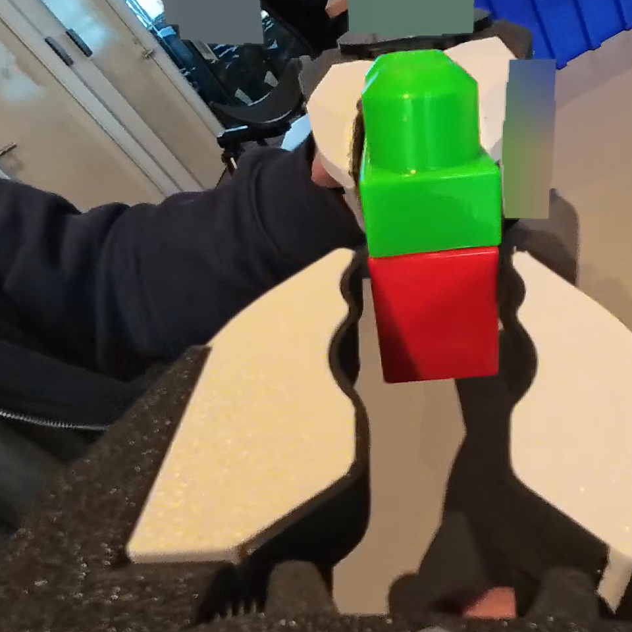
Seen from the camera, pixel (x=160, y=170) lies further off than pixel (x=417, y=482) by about 3154 millimeters.
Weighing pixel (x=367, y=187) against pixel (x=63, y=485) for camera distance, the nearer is pixel (x=63, y=485).
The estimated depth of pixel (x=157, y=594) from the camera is 65 millimeters.
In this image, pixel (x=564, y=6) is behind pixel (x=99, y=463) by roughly 306 millimeters.
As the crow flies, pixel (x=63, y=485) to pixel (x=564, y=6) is 477 millimeters.
